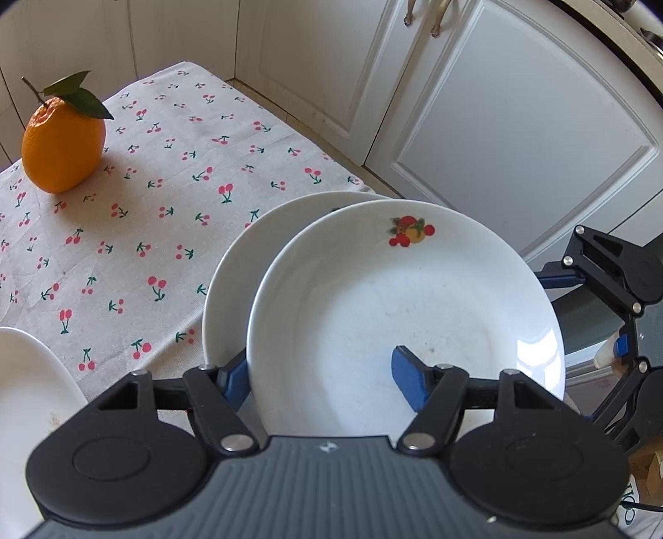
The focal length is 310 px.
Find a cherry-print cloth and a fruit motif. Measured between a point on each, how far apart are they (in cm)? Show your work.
Cherry-print cloth: at (109, 264), depth ≈ 17.6 cm
Fruit motif: at (408, 229), depth ≈ 18.0 cm
Difference in the image plane ≈ 20.2 cm
Depth difference = 18.0 − 17.6 = 0.4 cm
Distance = √(difference in the image plane² + depth difference²) = √(20.2² + 0.4²) = 20.2 cm
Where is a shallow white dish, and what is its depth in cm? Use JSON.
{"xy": [342, 296], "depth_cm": 16.9}
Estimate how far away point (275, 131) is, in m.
0.261
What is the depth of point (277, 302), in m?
0.146
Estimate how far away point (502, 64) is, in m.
0.417
